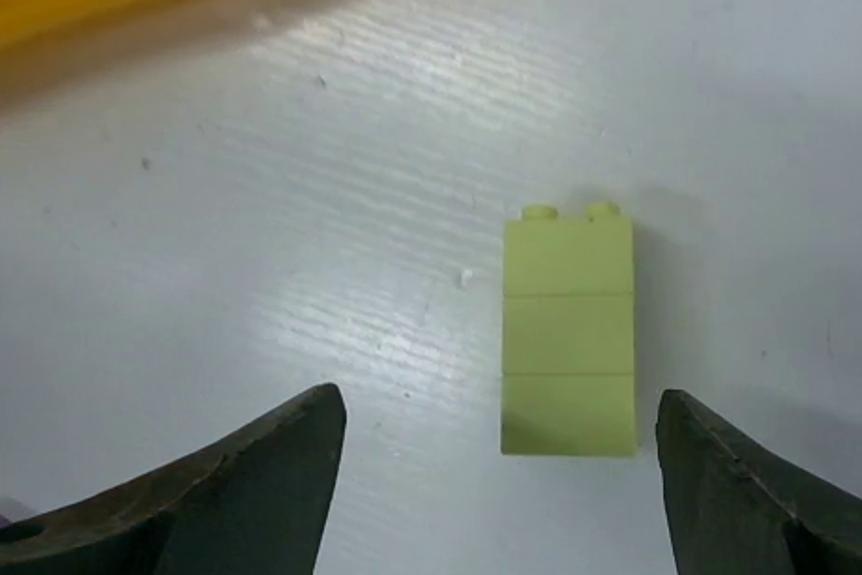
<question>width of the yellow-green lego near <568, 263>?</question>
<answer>3.1 cm</answer>
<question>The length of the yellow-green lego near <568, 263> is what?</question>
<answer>5.7 cm</answer>
